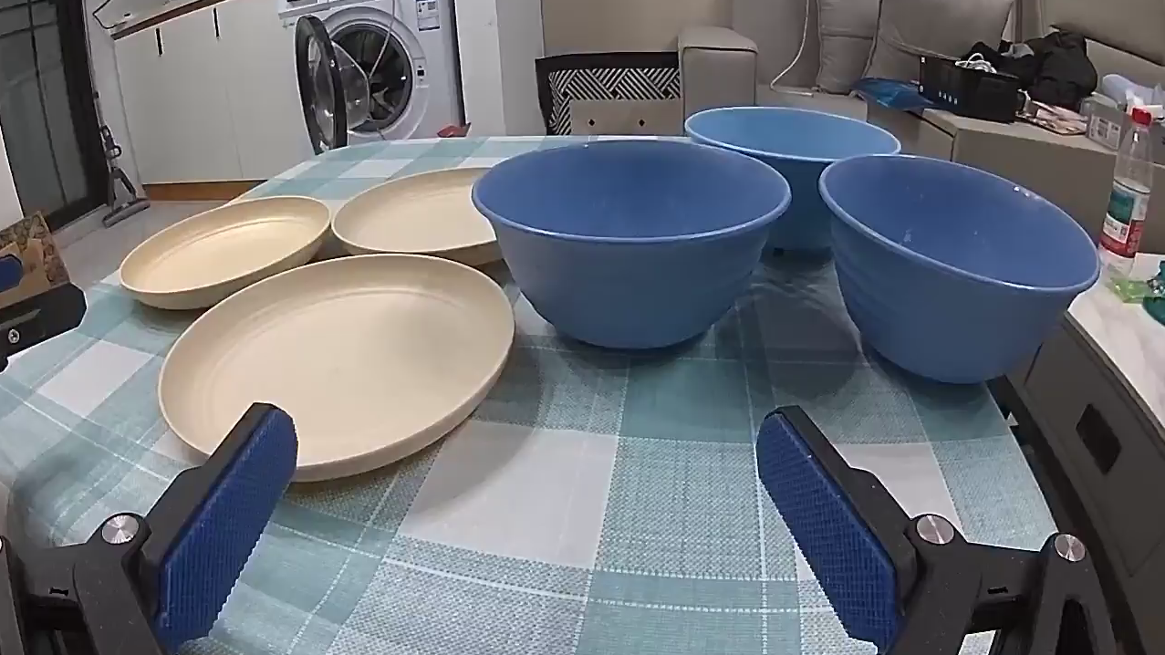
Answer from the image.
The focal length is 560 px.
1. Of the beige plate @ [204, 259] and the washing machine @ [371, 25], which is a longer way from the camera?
washing machine
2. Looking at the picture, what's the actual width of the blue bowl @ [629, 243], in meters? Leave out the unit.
0.119
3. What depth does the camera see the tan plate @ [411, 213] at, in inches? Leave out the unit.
20.1
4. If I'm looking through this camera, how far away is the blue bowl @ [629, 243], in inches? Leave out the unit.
8.5
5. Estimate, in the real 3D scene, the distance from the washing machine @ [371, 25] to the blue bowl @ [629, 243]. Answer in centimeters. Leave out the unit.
158.9
